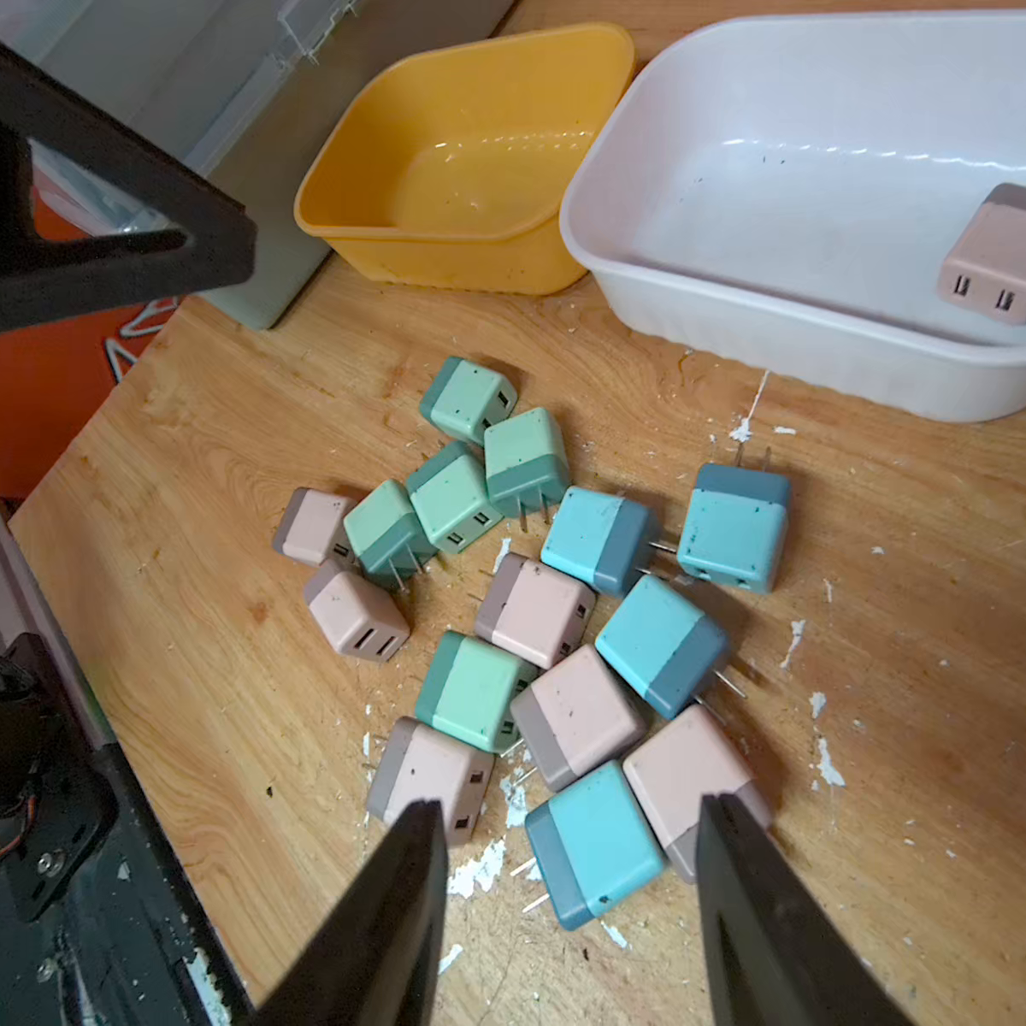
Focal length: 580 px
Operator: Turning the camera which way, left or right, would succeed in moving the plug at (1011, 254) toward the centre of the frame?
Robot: right
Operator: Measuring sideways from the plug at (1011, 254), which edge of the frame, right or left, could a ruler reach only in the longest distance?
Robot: left
